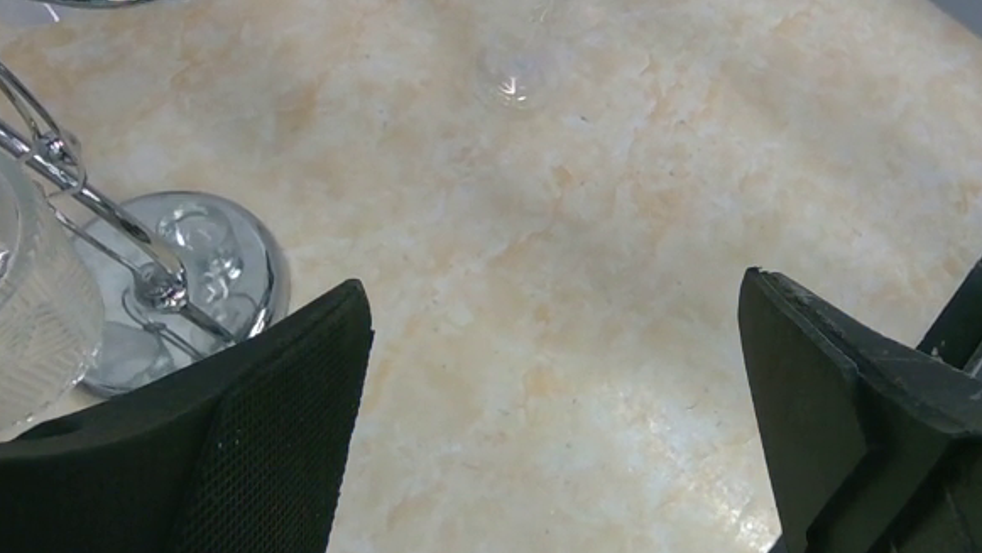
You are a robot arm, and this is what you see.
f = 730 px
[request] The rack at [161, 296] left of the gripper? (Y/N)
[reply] Y.
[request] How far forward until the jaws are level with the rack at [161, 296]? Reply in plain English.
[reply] The rack at [161, 296] lies ahead of the gripper tips, along the gripper axis, by 0.158 meters.
